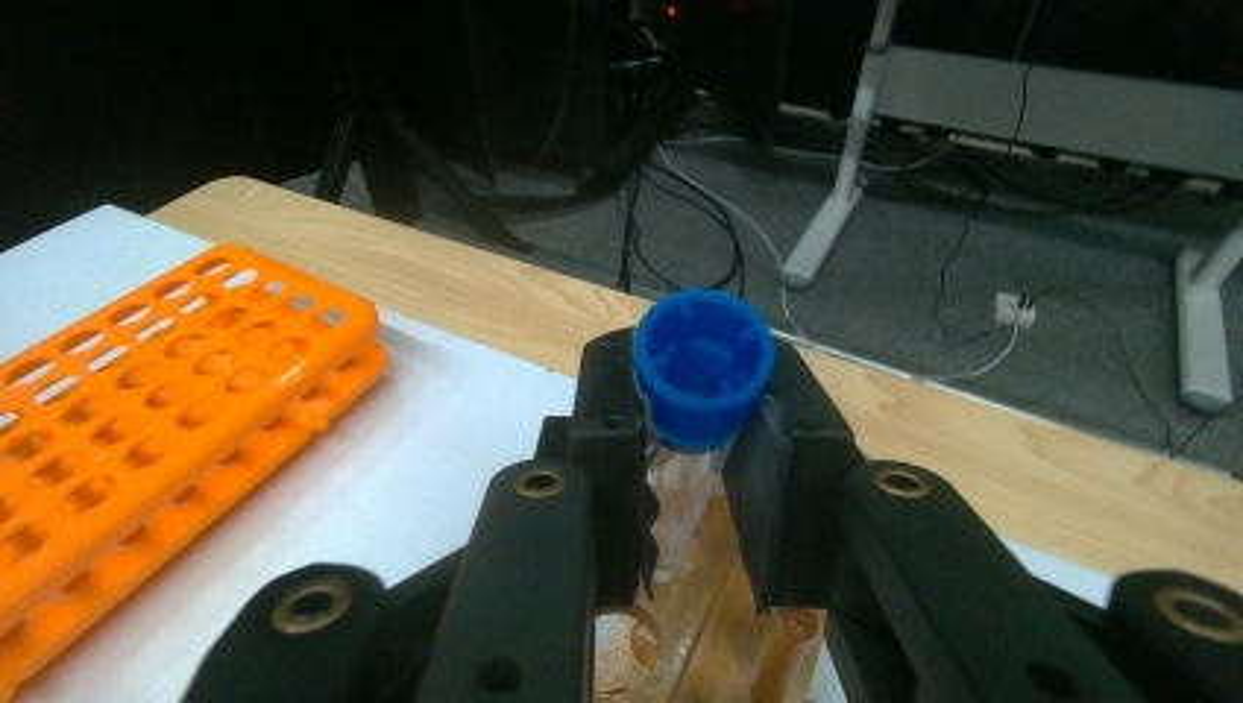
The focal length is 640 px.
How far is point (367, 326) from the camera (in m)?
0.304
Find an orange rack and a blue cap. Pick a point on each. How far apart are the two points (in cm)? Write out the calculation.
Orange rack: at (162, 402), depth ≈ 27.1 cm
Blue cap: at (705, 352), depth ≈ 9.3 cm
Gap in the image plane ≈ 21.0 cm
Depth gap = 27.1 - 9.3 = 17.8 cm
Straight-line distance = √(gap in the image plane² + depth gap²) = √(21.0² + 17.8²) = 27.5 cm
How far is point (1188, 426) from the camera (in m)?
1.111
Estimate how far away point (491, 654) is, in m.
0.047
